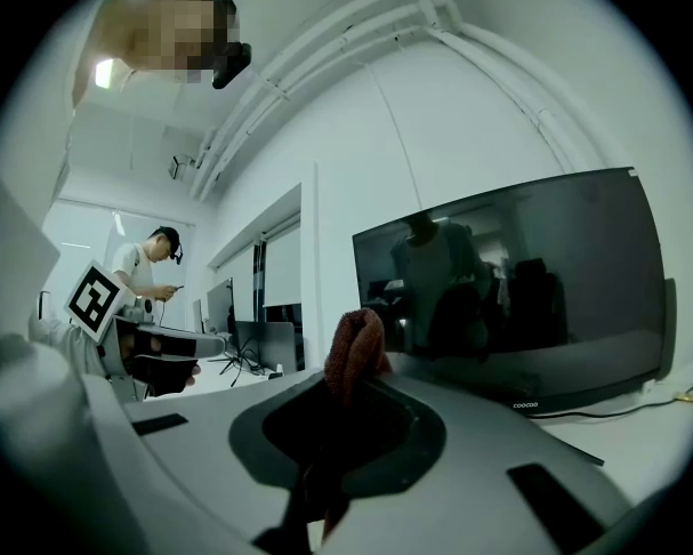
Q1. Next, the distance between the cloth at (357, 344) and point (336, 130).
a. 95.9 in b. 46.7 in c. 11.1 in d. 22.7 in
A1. b. 46.7 in

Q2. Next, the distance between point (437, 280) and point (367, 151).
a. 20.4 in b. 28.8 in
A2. b. 28.8 in

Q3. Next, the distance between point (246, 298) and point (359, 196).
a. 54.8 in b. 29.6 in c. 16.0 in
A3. a. 54.8 in

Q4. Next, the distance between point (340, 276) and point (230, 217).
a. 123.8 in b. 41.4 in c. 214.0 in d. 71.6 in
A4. d. 71.6 in

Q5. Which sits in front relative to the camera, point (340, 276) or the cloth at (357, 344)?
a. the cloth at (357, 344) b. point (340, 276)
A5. a. the cloth at (357, 344)

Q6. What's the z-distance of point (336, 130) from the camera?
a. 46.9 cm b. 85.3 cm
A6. b. 85.3 cm

